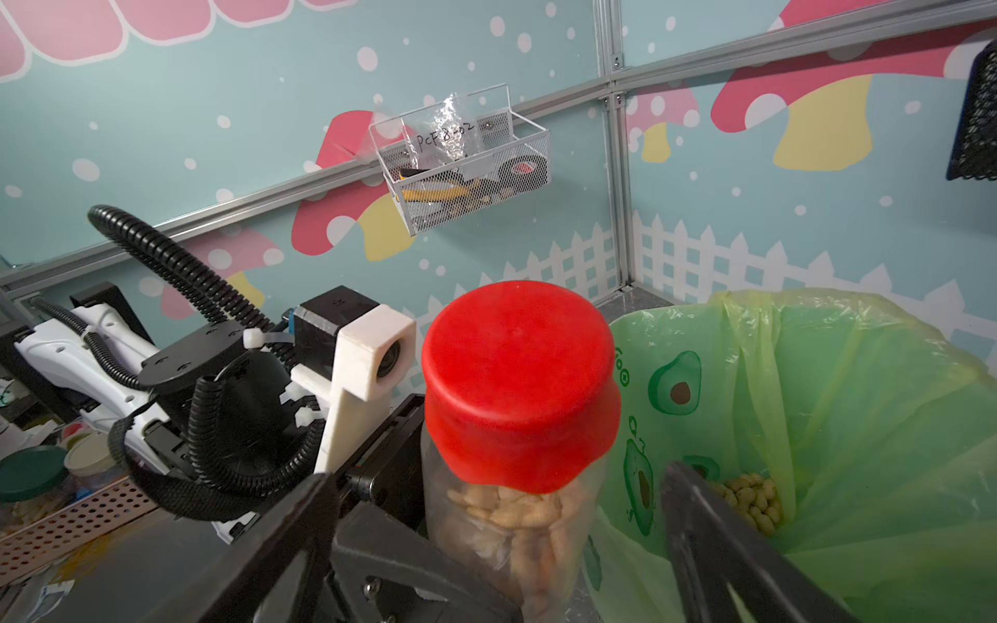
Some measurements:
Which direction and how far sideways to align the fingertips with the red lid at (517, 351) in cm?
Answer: Right by 0.8 cm.
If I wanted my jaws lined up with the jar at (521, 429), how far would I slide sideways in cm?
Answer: Right by 0.8 cm.
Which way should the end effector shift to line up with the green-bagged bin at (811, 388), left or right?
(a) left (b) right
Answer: (b)
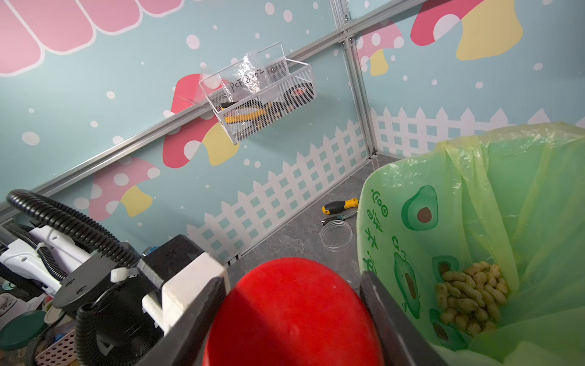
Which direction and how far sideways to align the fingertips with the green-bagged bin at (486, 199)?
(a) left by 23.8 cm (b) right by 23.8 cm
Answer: (b)
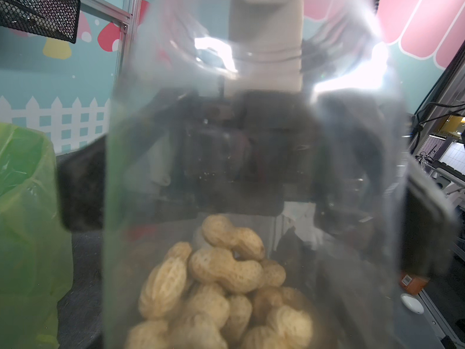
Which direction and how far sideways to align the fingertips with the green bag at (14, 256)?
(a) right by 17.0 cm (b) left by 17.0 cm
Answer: (b)
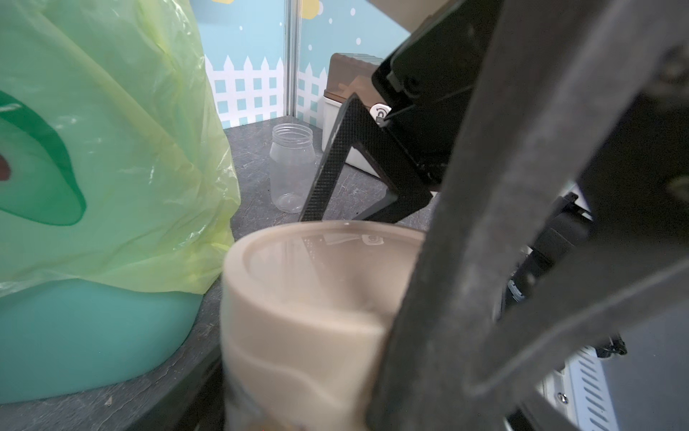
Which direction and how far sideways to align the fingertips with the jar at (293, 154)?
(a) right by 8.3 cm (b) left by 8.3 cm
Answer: (b)
